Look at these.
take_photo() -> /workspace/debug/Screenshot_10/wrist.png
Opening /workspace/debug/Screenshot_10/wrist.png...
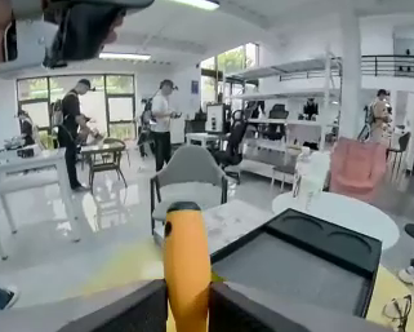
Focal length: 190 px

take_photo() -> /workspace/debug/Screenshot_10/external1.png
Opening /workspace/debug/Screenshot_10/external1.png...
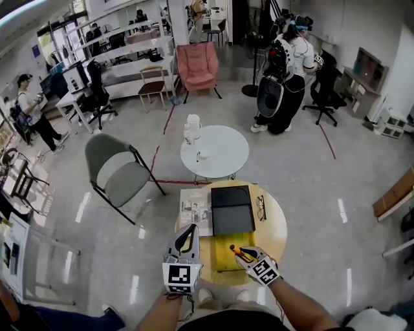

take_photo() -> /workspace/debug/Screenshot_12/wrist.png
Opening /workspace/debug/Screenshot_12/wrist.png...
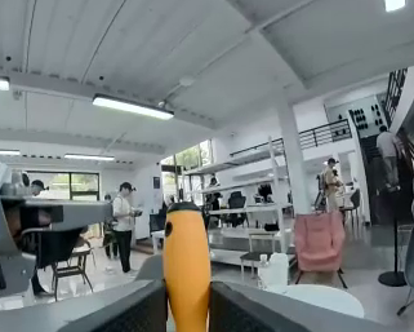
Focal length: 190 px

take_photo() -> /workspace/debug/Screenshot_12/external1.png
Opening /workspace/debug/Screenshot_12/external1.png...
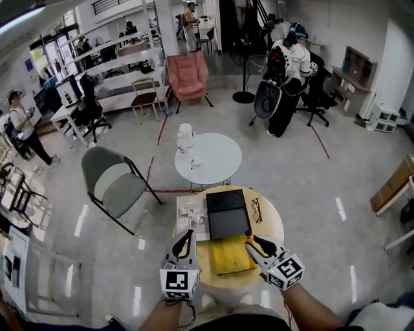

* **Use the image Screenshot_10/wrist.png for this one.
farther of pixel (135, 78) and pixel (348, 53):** pixel (135, 78)
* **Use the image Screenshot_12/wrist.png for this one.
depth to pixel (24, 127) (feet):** 10
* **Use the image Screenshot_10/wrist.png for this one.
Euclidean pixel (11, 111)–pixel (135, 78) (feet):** 13
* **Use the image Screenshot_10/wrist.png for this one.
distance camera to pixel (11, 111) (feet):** 14
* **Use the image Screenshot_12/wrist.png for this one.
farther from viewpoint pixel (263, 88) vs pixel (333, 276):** pixel (263, 88)
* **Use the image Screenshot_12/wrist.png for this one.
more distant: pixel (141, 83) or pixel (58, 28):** pixel (141, 83)
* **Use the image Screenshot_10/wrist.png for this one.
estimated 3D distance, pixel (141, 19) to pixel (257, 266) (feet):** 14
